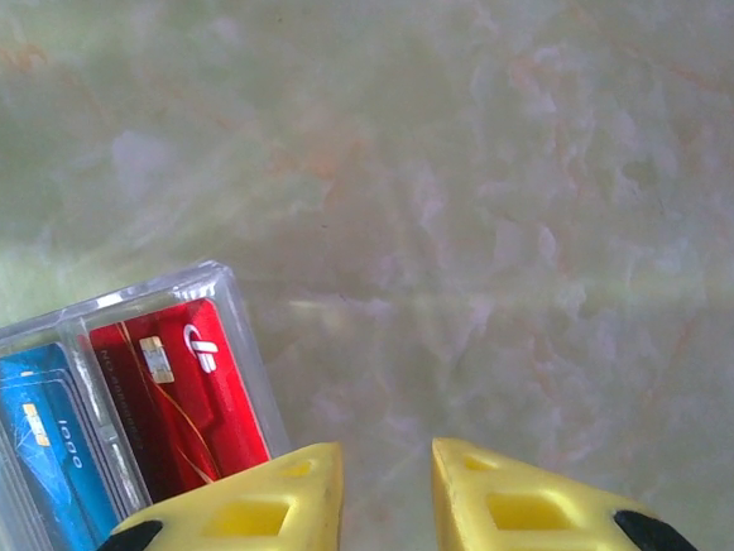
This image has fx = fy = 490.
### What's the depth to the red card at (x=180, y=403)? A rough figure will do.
approximately 10 centimetres

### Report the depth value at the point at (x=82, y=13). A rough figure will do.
approximately 14 centimetres

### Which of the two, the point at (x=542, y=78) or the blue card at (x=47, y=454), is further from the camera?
the point at (x=542, y=78)

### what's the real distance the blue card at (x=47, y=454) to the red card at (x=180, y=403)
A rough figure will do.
approximately 5 centimetres

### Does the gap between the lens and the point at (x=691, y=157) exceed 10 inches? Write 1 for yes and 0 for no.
0

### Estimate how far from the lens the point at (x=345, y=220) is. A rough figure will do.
approximately 16 centimetres

